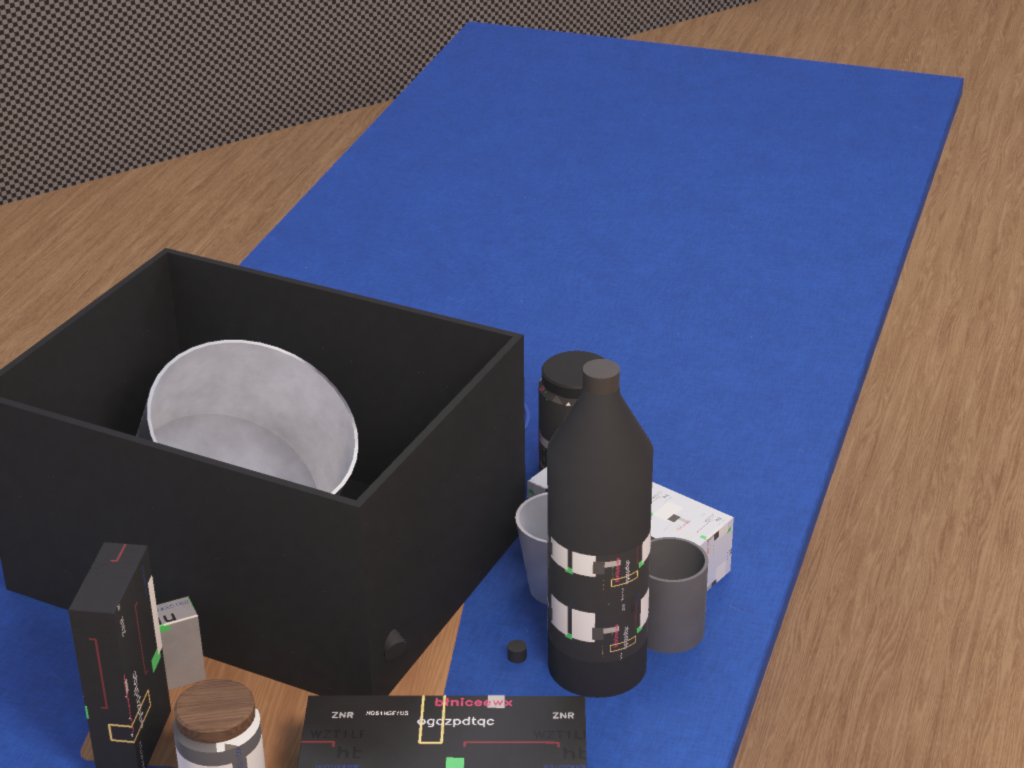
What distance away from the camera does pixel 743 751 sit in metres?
2.972

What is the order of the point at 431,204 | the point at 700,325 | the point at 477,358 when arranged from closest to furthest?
the point at 477,358, the point at 700,325, the point at 431,204

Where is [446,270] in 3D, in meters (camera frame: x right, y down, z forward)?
(-0.080, -0.138, 2.332)

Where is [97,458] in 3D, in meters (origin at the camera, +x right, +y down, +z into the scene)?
(-0.359, 0.064, 1.660)

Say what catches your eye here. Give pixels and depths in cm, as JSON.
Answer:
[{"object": "mug", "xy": [676, 595], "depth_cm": 168.9}, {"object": "jar", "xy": [218, 726], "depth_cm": 149.4}]

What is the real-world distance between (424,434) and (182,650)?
0.945 feet

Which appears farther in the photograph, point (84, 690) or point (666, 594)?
point (666, 594)

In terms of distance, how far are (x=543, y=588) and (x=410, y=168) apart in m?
0.947

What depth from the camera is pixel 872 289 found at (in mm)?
2279

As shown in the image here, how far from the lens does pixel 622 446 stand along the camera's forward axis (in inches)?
61.15

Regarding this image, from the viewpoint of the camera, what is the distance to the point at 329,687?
166.9 centimetres

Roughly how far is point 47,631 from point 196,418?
0.262 m

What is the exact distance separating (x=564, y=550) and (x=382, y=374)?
1.126 ft

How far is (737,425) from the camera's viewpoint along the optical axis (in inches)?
80.15

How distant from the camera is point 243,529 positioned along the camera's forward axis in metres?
1.619

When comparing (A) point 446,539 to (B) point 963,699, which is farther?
(B) point 963,699

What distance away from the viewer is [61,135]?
4.599 m

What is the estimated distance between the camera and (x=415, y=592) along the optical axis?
1.681 m
